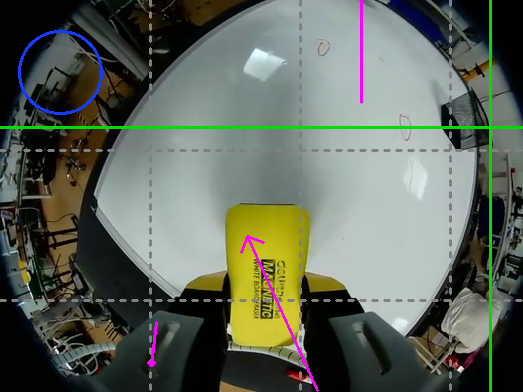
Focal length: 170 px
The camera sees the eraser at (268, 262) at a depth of 8.7 cm.
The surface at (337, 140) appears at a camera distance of 16.0 cm.
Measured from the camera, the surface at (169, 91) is 16.1 cm away.
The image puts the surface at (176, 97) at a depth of 16.1 cm.
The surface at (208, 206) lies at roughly 16.2 cm from the camera.
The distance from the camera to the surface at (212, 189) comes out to 16.2 cm.
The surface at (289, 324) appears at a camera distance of 8.6 cm.
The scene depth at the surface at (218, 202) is 16.2 cm.
